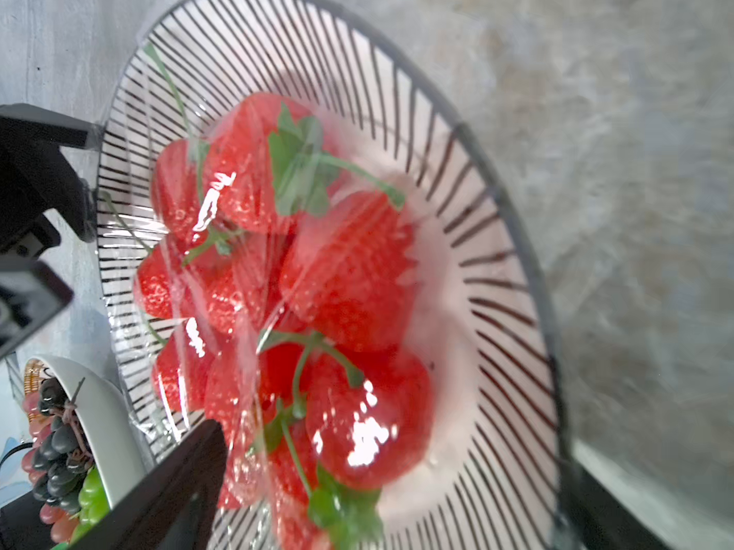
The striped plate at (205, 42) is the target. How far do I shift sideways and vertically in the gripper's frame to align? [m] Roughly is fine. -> Go 0.08 m to the left and 0.09 m up.
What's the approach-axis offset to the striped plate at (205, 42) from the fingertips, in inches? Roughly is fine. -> Roughly 4 in ahead of the tips.
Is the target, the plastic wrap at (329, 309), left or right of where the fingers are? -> Left for the plastic wrap at (329, 309).
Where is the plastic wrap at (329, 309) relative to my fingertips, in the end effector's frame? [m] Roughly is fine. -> Measured from the fingertips in the tool frame, the plastic wrap at (329, 309) lies 0.01 m to the left, 0.03 m up and 0.02 m forward.
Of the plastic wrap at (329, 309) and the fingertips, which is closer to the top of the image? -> The plastic wrap at (329, 309) is closer to the top edge than the fingertips.
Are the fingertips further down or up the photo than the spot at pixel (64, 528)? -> In the photo, the fingertips appear further up.
